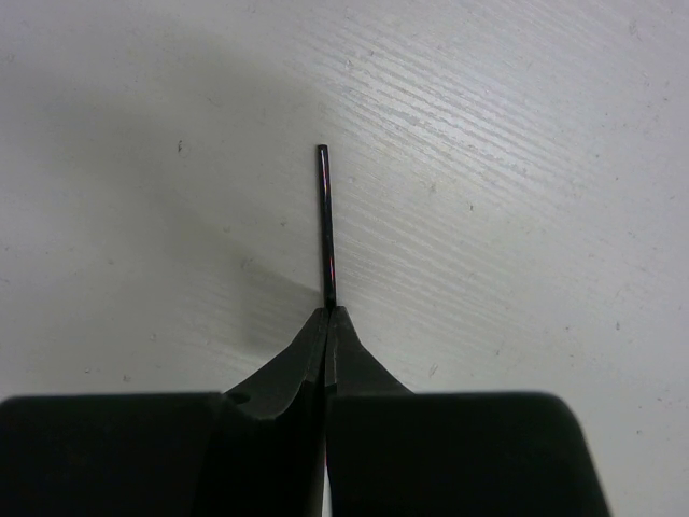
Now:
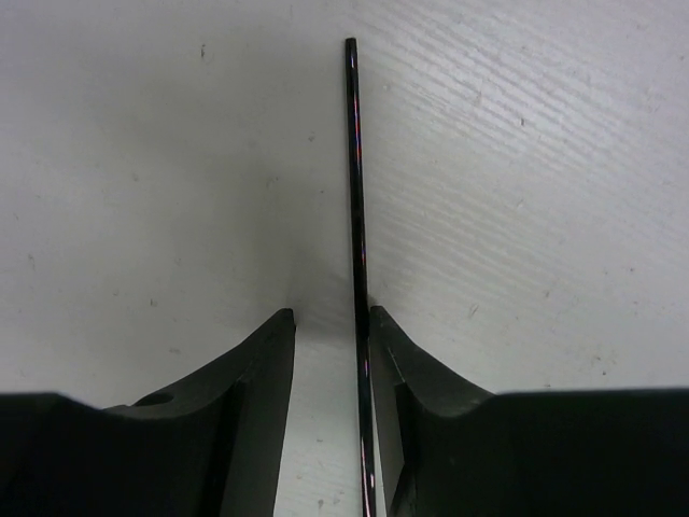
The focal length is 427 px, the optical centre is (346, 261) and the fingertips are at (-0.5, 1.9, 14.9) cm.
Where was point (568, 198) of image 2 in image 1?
[513, 271]
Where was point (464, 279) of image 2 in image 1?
[424, 343]
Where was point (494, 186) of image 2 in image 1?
[449, 263]
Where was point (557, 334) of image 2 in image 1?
[507, 386]
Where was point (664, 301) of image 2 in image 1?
[595, 352]
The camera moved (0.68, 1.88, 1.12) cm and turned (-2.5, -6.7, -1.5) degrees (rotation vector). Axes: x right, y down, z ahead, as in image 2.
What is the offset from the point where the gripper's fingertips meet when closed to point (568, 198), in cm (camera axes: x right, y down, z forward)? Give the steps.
Same point in image 1: (513, 271)
Lens distortion: small
Corrected for the turn = (513, 271) rotated by (2.5, 6.7, 1.5) degrees = (573, 258)
Parallax in y = 258 − 198 = 60 px
Pixels from centre = 258 − 261 = -3 px
Depth = (focal length × move down − pixels from centre × move ahead) ÷ parallax = (427 × 1.88 − (-3) × 1.12) ÷ 60 = (802.76 − (-3.36)) ÷ 60 = 806.12 ÷ 60 = 13.4 cm
Right of the camera = (x − centre x) × depth ÷ focal length = (568 − 346) × 13.4 ÷ 427 = 7.0 cm
Down from the camera = (y − centre y) × depth ÷ focal length = (198 − 261) × 13.4 ÷ 427 = -2.0 cm
From the fingertips = (right, down, depth) − fingertips = (7.0, -2.0, 13.4) − (-0.5, 1.9, 14.9) = (7.5, -3.9, -1.5) cm
Would closing now pinch that exact spot? no
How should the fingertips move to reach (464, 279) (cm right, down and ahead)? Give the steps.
Same point in image 1: (424, 343)
Lens distortion: small
Corrected for the turn = (424, 343) rotated by (2.5, 6.7, 1.5) degrees = (474, 329)
Parallax in y = 329 − 279 = 50 px
Pixels from centre = 329 − 261 = 68 px
Depth = (focal length × move down − pixels from centre × move ahead) ÷ parallax = (427 × 1.88 − 68 × 1.12) ÷ 50 = (802.76 − 76.16) ÷ 50 = 726.6 ÷ 50 = 14.5 cm
Right of the camera = (x − centre x) × depth ÷ focal length = (464 − 346) × 14.5 ÷ 427 = 4.0 cm
Down from the camera = (y − centre y) × depth ÷ focal length = (279 − 261) × 14.5 ÷ 427 = 0.6 cm
From the fingertips = (right, down, depth) − fingertips = (4.0, 0.6, 14.5) − (-0.5, 1.9, 14.9) = (4.5, -1.3, -0.4) cm
Would closing now pinch that exact spot? maybe
